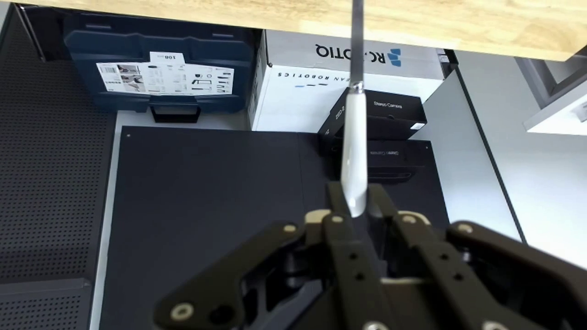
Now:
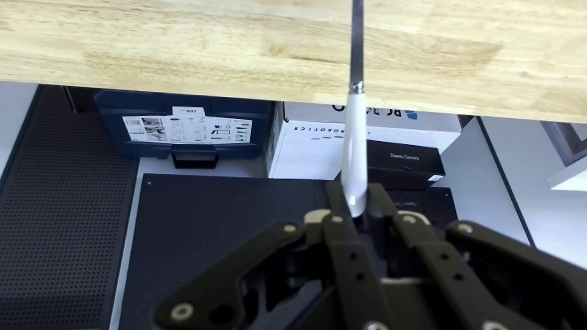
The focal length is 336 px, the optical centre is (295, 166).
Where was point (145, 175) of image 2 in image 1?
[123, 128]
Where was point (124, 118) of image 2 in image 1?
[98, 65]
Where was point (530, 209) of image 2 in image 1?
[504, 161]
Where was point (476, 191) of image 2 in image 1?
[455, 145]
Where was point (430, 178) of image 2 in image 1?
[412, 127]
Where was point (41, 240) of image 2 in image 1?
[17, 195]
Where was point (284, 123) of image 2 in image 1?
[268, 68]
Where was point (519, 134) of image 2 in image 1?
[497, 90]
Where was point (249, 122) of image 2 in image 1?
[231, 70]
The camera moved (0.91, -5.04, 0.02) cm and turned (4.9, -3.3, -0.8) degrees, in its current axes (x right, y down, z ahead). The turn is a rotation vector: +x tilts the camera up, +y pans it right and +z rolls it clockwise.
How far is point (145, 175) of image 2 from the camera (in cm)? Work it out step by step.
Same point in image 1: (123, 128)
Lens distortion: small
With the camera's turn undone = (123, 128) rotated by (-4.9, 3.3, 0.8) degrees = (148, 155)
Shift in y = 155 - 175 = -20 px
Pixels from centre = 155 - 166 = -11 px
Depth = (focal length * move down - pixels from centre * move ahead) / shift = (336 * (-5.04) - (-11) * 0.02) / (-20) = (-1693.44 - (-0.22)) / (-20) = -1693.22 / (-20) = 84.7 cm
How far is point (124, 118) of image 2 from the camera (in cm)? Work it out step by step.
Same point in image 1: (98, 65)
Lens distortion: small
With the camera's turn undone = (98, 65) rotated by (-4.9, 3.3, 0.8) degrees = (128, 96)
Shift in y = 96 - 118 = -22 px
Pixels from centre = 96 - 166 = -70 px
Depth = (focal length * move down - pixels from centre * move ahead) / shift = (336 * (-5.04) - (-70) * 0.02) / (-22) = (-1693.44 - (-1.4)) / (-22) = -1692.04 / (-22) = 76.9 cm
